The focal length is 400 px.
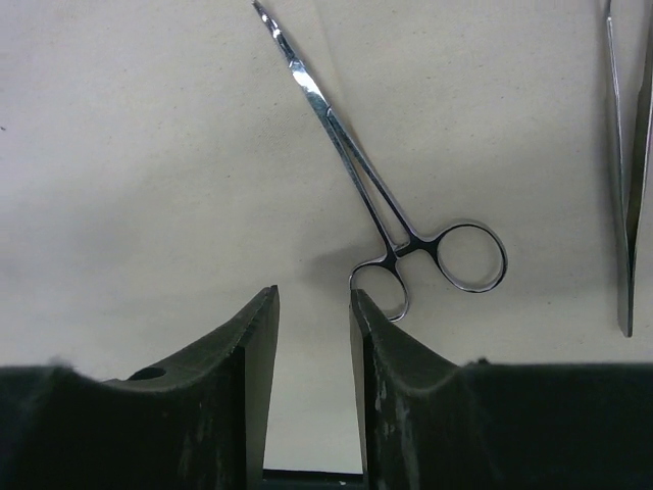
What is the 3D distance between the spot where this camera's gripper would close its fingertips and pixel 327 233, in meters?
0.03

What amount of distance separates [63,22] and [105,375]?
19.1 cm

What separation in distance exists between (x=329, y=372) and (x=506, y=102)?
136 millimetres

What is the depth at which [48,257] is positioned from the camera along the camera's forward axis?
0.692ft

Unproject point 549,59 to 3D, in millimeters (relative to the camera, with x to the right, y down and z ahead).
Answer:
(64, -55, 115)

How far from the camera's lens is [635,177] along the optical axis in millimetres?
122

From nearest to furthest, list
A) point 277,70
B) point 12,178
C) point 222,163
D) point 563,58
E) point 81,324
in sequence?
point 563,58 < point 277,70 < point 222,163 < point 12,178 < point 81,324

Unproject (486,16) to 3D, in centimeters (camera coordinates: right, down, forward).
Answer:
(4.6, -6.7, 11.5)

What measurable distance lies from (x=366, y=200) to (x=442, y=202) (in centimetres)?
2.7

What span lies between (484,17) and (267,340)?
119mm

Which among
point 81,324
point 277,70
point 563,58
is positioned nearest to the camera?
point 563,58

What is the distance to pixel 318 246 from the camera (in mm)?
163

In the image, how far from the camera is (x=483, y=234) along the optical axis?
143mm

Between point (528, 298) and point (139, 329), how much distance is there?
0.19 meters

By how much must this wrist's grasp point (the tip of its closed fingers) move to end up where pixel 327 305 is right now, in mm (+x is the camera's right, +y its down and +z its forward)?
(5, 6, 26)

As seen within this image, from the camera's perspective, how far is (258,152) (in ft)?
0.50

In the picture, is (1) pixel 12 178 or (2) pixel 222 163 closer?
(2) pixel 222 163

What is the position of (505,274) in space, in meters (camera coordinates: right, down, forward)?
(0.065, 0.010, 0.147)

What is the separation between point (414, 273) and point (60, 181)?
168 millimetres

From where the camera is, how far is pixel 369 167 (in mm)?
143

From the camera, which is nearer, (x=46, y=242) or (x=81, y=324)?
(x=46, y=242)

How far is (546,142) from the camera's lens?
12.5 centimetres

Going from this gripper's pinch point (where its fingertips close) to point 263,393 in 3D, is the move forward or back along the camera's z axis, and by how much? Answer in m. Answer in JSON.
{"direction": "back", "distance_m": 0.022}

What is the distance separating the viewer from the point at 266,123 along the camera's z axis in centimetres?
14.7

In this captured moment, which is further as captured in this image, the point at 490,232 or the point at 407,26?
the point at 490,232

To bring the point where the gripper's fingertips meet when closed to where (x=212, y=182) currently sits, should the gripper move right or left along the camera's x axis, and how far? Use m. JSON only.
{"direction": "left", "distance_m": 0.042}

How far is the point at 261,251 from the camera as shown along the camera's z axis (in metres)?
0.17
